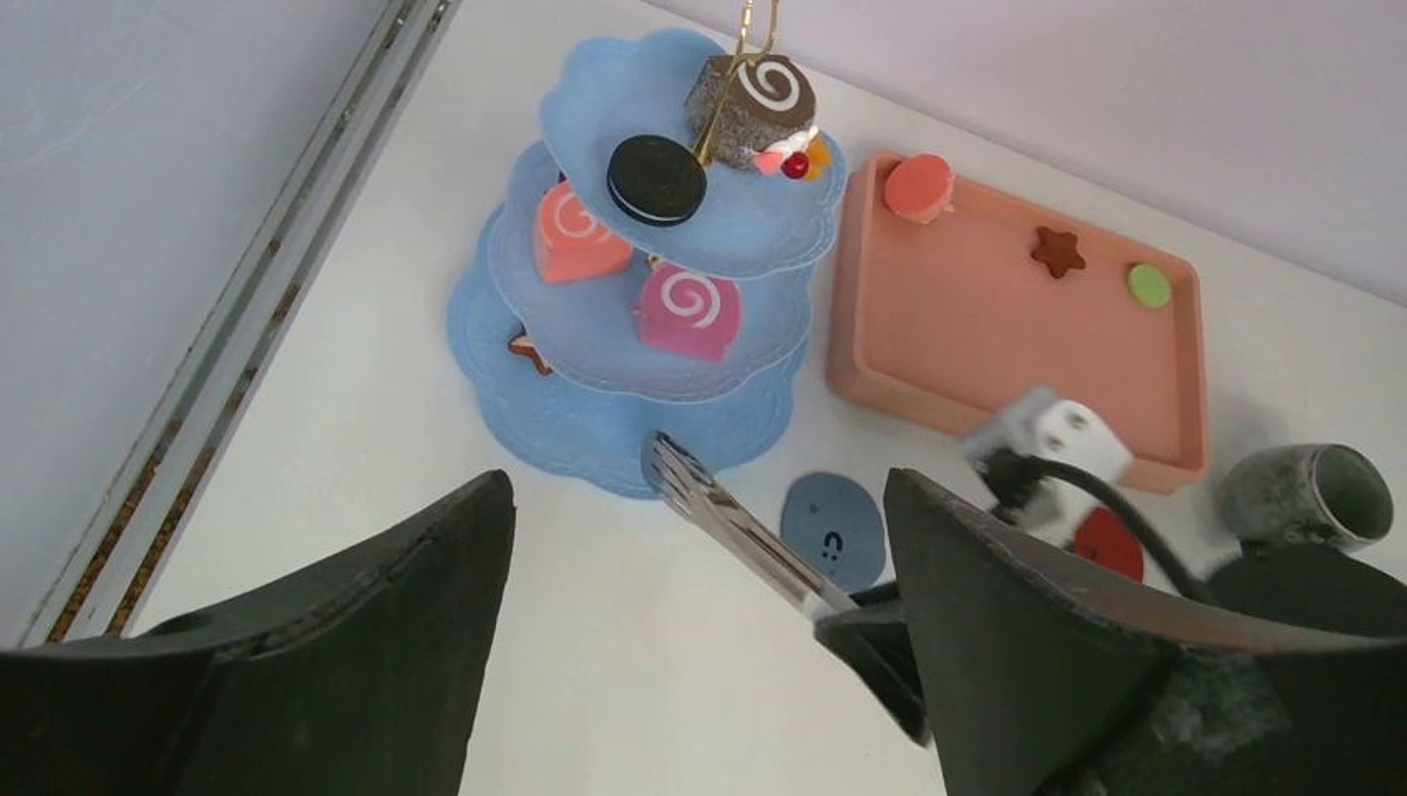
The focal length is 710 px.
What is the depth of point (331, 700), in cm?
7.6
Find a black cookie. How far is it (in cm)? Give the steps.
Location: (659, 181)
Opposite edges: (610, 165), (704, 196)
Apparent size = √((704 - 610)² + (196 - 165)²) = 99 px
Physical size ≈ 4.5 cm
Distance = focal length · physical size / apparent size = 710 · 4.5 / 99 = 32.3 cm
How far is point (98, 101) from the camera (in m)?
0.36
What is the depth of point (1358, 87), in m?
0.59
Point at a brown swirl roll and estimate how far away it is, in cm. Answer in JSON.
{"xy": [750, 103], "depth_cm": 33.5}
